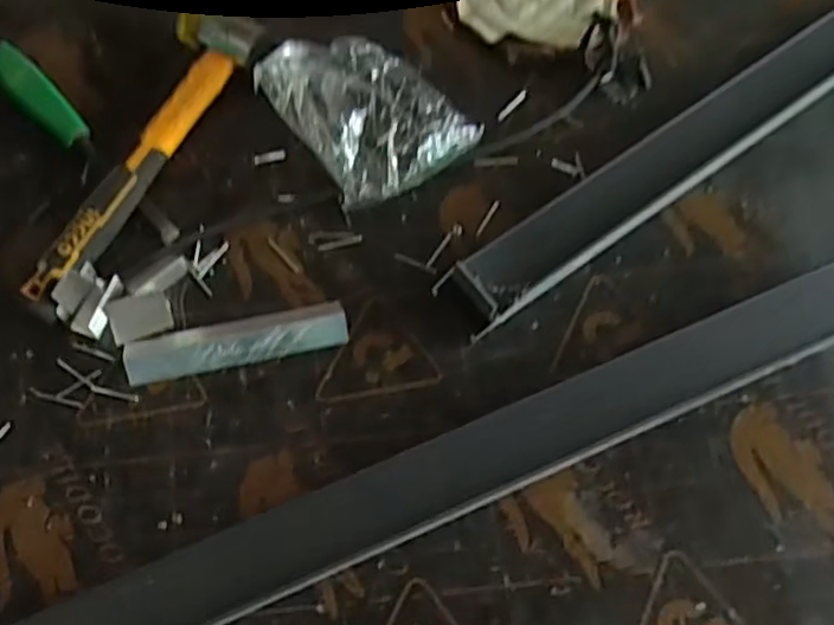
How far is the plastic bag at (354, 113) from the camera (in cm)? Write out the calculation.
Edges: (285, 40), (400, 194)
Actual size: about 15.2 cm
Size in the image = sqrt((400 - 285)^2 + (194 - 40)^2) = 192 px
Focal length: about 780 px
Distance from the camera = focal length * actual size / size in the image = 780 * 15.2 / 192 = 61.8 cm
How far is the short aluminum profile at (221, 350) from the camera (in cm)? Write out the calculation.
Edges: (123, 365), (346, 321)
Actual size: about 16.2 cm
Size in the image = sqrt((346 - 123)^2 + (365 - 321)^2) = 227 px
Distance from the camera = focal length * actual size / size in the image = 780 * 16.2 / 227 = 55.7 cm
